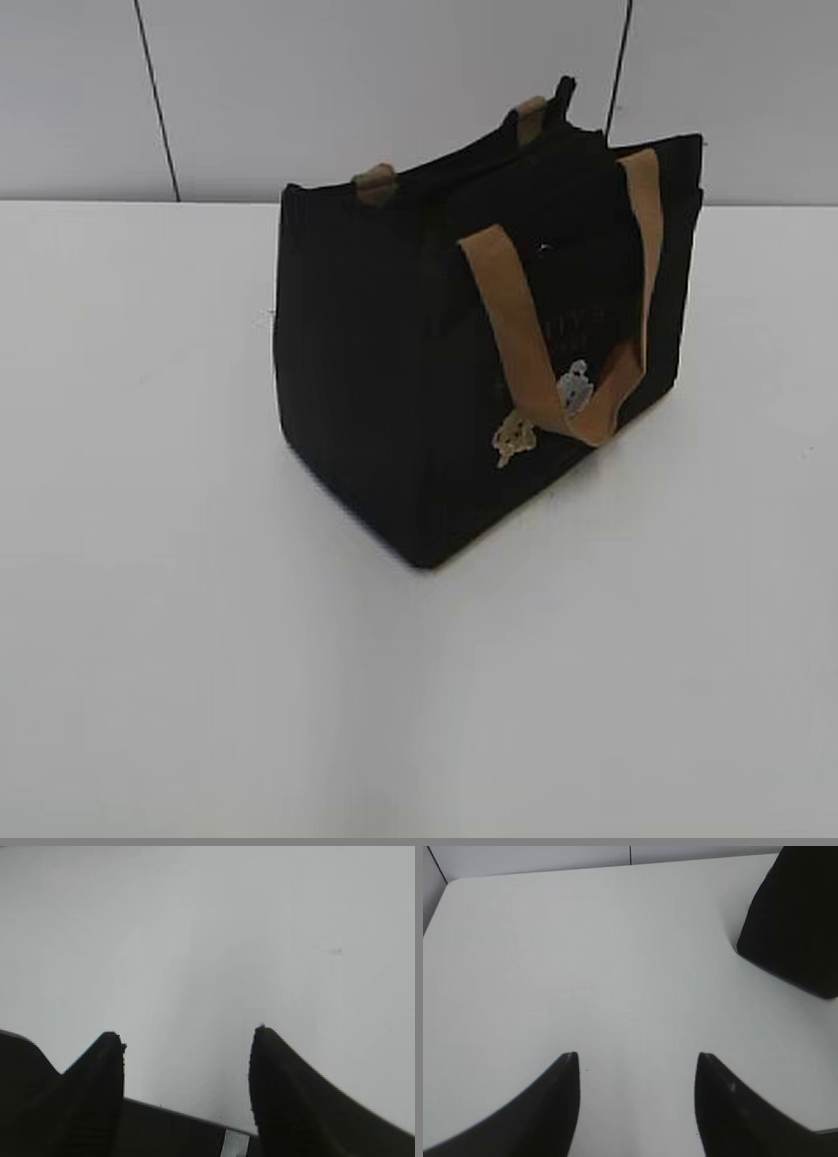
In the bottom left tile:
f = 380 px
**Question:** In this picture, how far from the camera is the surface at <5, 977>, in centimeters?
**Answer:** 32.9 centimeters

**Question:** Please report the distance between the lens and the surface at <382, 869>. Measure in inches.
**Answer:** 16.0 inches

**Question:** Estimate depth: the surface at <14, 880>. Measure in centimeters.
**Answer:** 36.0 centimeters

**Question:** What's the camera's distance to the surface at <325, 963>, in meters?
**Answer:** 0.366 meters

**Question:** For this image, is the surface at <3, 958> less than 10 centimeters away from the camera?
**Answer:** No

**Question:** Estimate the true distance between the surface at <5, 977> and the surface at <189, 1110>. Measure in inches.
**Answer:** 7.7 inches

